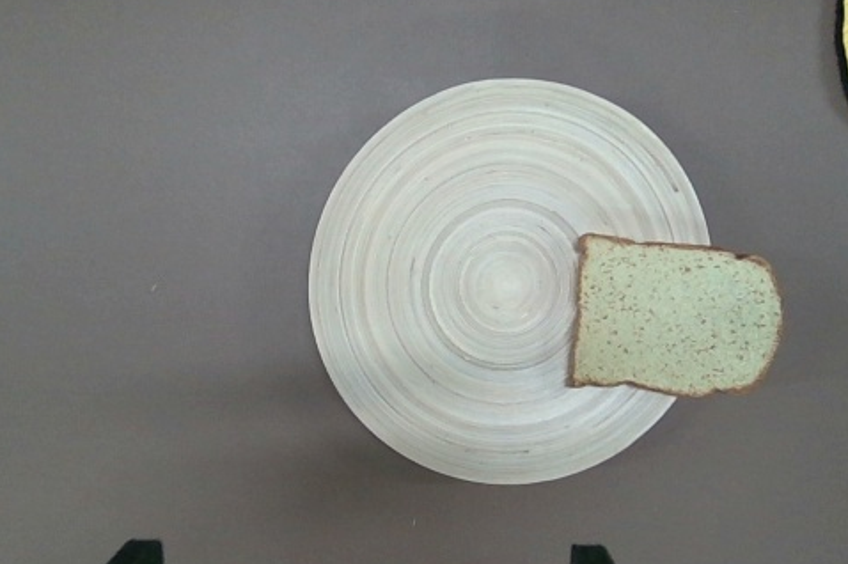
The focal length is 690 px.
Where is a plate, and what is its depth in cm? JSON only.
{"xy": [453, 222], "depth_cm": 52.4}
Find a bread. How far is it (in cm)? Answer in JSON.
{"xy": [678, 320], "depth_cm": 49.4}
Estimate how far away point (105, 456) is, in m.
0.549
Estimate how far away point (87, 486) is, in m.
0.551
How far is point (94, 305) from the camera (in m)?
0.537
